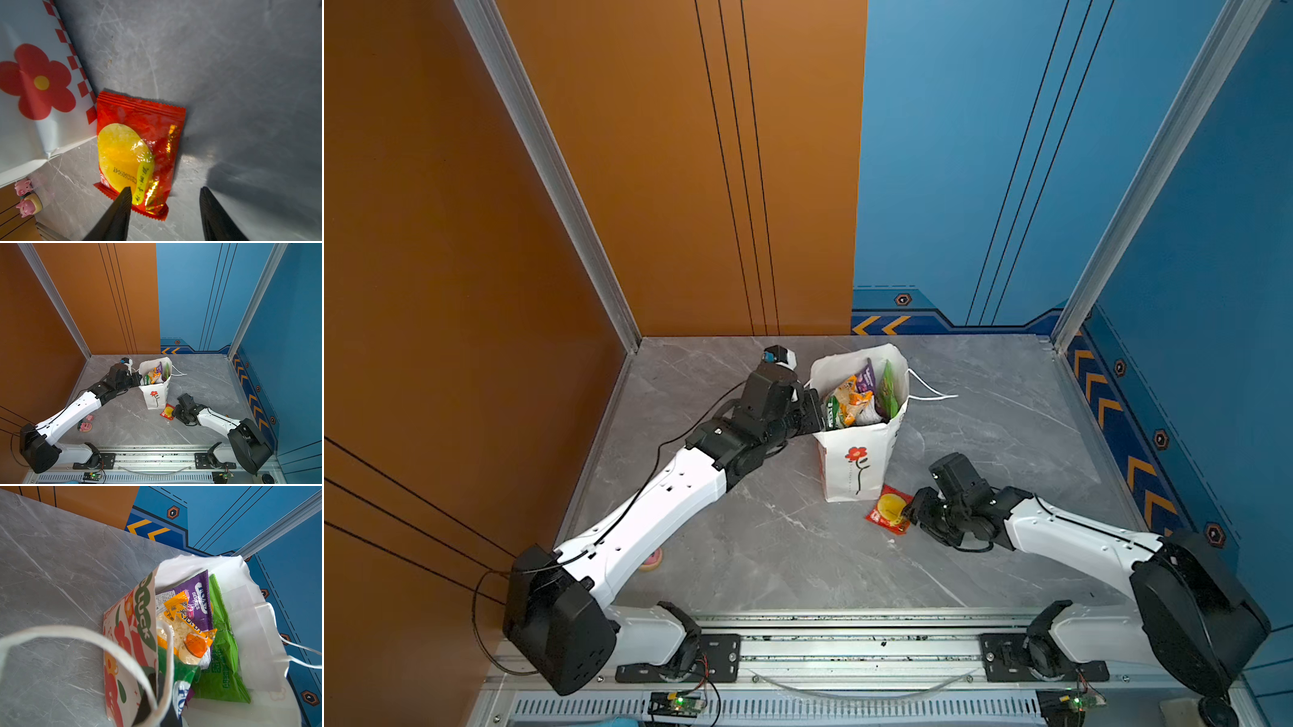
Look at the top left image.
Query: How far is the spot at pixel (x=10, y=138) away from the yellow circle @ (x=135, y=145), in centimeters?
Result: 7.4 centimeters
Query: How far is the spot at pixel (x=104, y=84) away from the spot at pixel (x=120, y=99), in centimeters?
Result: 2.9 centimeters
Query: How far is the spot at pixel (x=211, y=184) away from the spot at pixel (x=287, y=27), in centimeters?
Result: 9.5 centimeters
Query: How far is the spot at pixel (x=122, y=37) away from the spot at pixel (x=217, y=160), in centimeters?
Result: 11.1 centimeters
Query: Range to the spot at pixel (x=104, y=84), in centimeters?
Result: 13.1 centimeters
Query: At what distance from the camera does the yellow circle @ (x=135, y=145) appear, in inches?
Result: 4.2 inches
